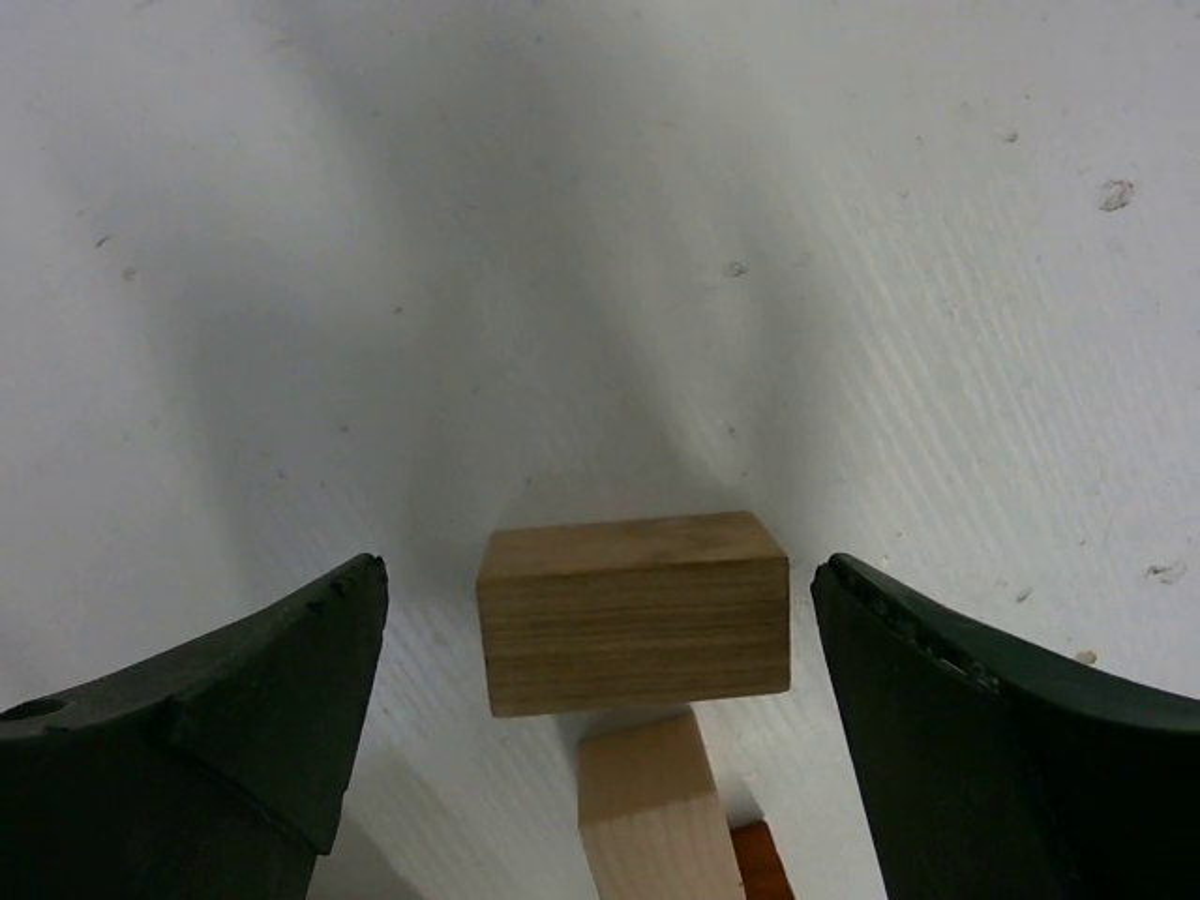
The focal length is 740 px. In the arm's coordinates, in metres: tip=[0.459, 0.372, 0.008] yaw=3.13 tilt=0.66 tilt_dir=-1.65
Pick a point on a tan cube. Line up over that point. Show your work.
Tan cube: at (657, 610)
Going straight down, the gripper lands at: (599, 571)
Error right in the image: about 0.011 m
Error up in the image: about -0.004 m
Image right, in the arm's axes = (cos(yaw), sin(yaw)) = (cos(3.13), sin(3.13)) = (-1.000, 0.012)
Image up, in the arm's axes = (-sin(yaw), cos(yaw)) = (-0.012, -1.000)
Move = error right * image right + error up * image up = 0.011 * (-1.000, 0.012) + (-0.004) * (-0.012, -1.000) = (-0.011, 0.004) m
New position = tip + move = (0.459, 0.372) + (-0.011, 0.004) = (0.448, 0.376) m
Length of the move = sqrt((-0.011)^2 + 0.004^2) = 0.012 m
Lined up before the move (within 0.02 m)? 0.012 < 0.02, so yes
